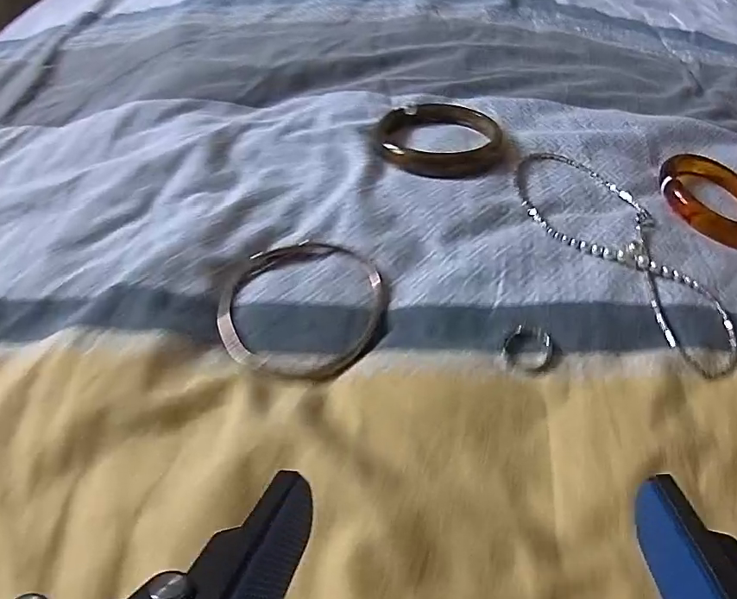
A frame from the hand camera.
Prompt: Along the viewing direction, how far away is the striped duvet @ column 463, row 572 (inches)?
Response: 5.6

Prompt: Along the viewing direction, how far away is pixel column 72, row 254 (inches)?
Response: 9.7

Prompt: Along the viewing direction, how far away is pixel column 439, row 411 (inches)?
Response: 7.3

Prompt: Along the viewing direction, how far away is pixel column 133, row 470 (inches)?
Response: 6.8

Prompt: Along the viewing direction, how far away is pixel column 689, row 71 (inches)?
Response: 15.4

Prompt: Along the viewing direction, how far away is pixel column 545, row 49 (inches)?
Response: 15.3

